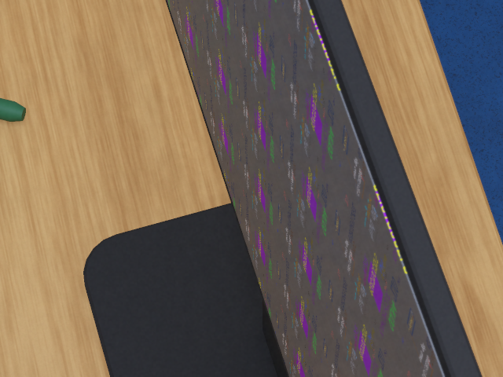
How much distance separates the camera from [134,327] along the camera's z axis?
100.5cm

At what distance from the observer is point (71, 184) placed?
105.5 centimetres

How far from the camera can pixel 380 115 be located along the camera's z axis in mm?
504

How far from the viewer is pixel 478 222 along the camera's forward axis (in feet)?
3.42

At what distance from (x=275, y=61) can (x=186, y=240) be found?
1.363 ft

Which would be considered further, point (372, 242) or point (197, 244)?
point (197, 244)

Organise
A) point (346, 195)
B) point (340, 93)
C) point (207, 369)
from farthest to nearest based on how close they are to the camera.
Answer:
point (207, 369), point (346, 195), point (340, 93)

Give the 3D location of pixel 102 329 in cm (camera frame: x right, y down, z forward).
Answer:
(-8.5, 8.1, 100.5)

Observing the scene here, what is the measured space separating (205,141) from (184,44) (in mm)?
166

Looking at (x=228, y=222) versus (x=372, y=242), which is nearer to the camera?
(x=372, y=242)

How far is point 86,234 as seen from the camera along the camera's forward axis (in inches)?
41.00

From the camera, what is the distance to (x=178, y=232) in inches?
40.58

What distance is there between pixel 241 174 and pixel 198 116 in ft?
0.87

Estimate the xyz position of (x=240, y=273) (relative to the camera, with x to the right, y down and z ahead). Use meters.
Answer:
(-0.007, 0.049, 1.019)

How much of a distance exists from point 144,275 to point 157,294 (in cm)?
1.4

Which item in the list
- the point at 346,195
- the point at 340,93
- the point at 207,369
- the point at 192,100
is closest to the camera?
the point at 340,93

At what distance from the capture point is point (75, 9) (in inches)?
43.58

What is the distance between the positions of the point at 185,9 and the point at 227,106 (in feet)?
0.27

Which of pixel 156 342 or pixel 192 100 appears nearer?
pixel 156 342

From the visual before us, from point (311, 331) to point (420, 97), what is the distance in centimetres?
38.4

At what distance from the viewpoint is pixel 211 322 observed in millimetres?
1007

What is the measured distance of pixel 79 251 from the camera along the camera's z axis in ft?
3.40

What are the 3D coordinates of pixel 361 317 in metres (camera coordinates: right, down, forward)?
(0.037, 0.043, 0.589)
